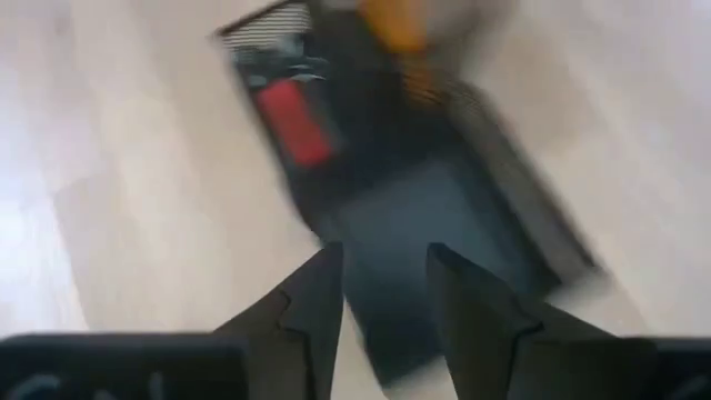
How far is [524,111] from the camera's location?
8.35 inches

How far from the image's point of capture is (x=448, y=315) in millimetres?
91

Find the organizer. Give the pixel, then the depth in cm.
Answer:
(389, 167), 19.7 cm

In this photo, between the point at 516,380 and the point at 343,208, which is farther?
the point at 343,208

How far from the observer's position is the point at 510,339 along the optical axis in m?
0.06

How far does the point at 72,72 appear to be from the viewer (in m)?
0.25

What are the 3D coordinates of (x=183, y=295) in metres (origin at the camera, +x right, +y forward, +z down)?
(-0.095, 0.202, 0.053)

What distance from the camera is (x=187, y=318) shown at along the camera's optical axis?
0.653 feet

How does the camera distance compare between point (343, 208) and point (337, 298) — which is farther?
point (343, 208)

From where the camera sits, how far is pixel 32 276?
0.694 feet

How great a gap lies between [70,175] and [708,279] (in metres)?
0.36

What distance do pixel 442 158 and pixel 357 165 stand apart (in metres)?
0.05

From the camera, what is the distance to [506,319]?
0.06 meters

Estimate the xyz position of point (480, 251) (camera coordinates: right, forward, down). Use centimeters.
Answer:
(6.6, 18.6, 2.7)

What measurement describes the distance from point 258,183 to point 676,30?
0.855ft

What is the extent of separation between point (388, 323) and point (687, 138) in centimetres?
19.3

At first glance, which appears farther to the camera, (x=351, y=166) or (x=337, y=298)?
(x=351, y=166)

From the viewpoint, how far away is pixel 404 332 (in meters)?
0.18
